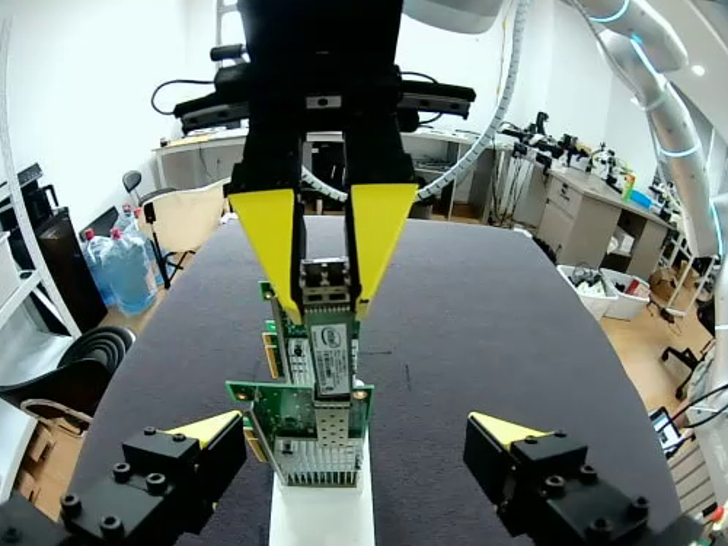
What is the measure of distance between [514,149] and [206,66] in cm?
300.3

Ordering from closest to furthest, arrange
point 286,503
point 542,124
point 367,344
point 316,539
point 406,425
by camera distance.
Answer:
point 316,539 → point 286,503 → point 406,425 → point 367,344 → point 542,124

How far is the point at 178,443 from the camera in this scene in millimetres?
63

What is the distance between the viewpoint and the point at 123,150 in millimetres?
1723

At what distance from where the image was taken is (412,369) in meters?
0.32

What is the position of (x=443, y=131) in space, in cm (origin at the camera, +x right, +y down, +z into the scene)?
(68.3, -122.9, 238.9)

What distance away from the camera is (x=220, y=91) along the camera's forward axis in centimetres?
11.9

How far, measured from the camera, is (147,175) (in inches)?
82.65

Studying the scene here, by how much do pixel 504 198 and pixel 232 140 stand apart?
2.31 meters

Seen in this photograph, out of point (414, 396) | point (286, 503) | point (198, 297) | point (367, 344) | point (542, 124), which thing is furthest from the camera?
point (542, 124)

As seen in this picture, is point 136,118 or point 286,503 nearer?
point 286,503

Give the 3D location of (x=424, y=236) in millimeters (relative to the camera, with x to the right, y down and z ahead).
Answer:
(118, -72, 589)

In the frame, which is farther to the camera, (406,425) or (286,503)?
(406,425)

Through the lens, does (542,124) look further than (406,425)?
Yes

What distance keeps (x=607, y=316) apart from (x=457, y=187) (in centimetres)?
184.6

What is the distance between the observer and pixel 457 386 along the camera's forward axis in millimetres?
299

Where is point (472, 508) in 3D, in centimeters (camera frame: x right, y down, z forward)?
(9.3, 19.2, 18.6)

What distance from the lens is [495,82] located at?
2339mm

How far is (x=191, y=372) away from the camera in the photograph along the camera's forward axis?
28.7cm

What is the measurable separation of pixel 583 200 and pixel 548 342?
1.61 meters

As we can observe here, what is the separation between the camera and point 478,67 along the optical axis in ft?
7.49

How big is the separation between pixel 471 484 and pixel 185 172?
3.22 meters

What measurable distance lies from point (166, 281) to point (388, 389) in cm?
149.3
